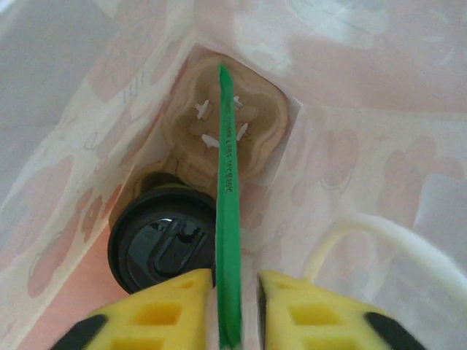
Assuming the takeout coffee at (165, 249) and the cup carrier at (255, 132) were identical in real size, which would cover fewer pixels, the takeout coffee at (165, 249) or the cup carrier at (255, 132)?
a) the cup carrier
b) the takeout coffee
a

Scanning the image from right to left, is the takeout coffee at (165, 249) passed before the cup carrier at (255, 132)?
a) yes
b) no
b

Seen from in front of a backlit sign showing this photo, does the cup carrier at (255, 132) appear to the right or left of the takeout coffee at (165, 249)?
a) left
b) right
b

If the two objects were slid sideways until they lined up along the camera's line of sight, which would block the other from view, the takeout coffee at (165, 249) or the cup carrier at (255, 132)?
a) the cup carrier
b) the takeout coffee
b

